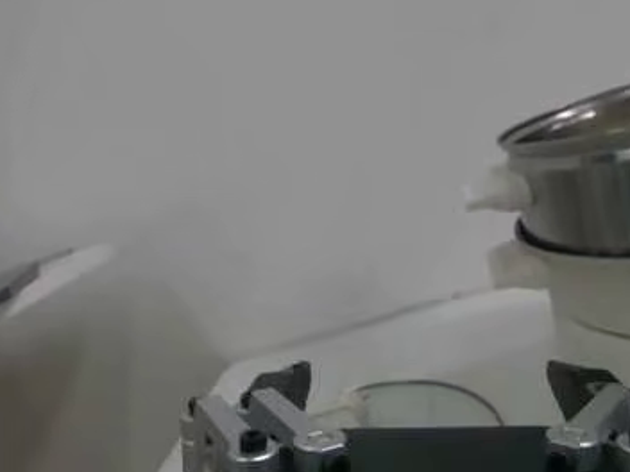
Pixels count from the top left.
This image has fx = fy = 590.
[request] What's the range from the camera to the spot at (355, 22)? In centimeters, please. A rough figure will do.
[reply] 72
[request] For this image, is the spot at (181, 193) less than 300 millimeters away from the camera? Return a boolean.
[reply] false
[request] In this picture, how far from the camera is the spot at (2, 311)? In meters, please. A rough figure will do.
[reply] 0.50
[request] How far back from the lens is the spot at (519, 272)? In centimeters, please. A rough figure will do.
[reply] 40
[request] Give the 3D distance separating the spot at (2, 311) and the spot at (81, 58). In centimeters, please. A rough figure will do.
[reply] 40
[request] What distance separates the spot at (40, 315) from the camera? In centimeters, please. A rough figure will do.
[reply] 87
